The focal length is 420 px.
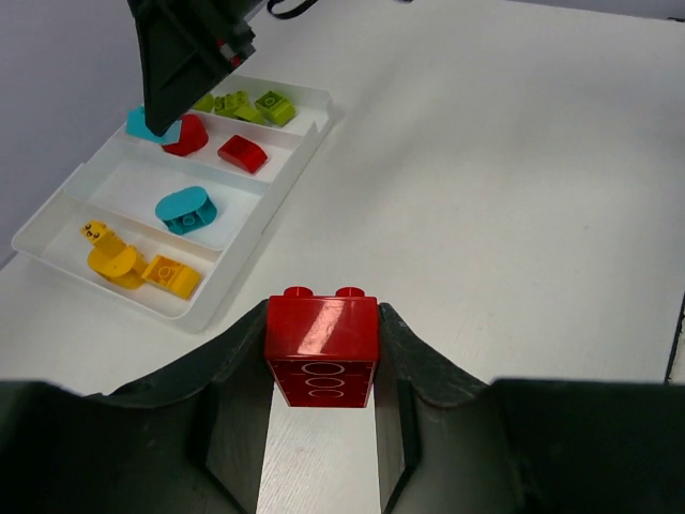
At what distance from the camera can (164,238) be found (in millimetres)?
474

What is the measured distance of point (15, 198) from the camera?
0.522 metres

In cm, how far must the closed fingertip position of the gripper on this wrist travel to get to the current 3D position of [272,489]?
26.8

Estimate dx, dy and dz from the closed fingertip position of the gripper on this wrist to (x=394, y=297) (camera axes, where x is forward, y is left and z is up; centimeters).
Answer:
(26.9, -6.1, -1.6)

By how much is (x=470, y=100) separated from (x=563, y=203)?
0.191m

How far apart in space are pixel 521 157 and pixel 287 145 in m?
0.285

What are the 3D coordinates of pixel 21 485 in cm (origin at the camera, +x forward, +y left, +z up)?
(3.5, 2.7, -1.9)

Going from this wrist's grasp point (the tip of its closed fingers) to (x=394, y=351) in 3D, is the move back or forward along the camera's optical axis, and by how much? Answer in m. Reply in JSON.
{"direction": "back", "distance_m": 0.052}

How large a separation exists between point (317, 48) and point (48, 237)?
46.6 centimetres

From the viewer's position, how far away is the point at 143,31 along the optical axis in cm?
27.8

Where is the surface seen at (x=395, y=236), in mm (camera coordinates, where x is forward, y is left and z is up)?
(454, -62, 30)

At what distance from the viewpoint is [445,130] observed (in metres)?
0.519

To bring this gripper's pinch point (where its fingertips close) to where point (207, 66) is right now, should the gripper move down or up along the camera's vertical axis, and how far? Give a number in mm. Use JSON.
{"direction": "up", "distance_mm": 155}

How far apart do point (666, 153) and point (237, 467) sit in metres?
0.549

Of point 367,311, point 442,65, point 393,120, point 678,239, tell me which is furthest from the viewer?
point 442,65

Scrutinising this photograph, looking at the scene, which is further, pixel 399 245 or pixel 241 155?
pixel 241 155

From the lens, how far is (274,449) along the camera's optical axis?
0.364m

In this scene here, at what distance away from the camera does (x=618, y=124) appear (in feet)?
1.581

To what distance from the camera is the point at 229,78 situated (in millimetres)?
598

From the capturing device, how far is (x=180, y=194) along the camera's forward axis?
488 millimetres

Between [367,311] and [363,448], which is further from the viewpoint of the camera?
[363,448]

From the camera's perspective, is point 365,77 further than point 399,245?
Yes

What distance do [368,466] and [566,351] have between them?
7.83 inches

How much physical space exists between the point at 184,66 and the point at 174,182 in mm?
274

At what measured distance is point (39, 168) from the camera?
53.4 centimetres

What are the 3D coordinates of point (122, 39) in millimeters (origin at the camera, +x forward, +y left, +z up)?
(567, 296, 308)

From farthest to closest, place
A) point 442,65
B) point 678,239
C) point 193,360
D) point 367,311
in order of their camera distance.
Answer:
point 442,65
point 678,239
point 367,311
point 193,360
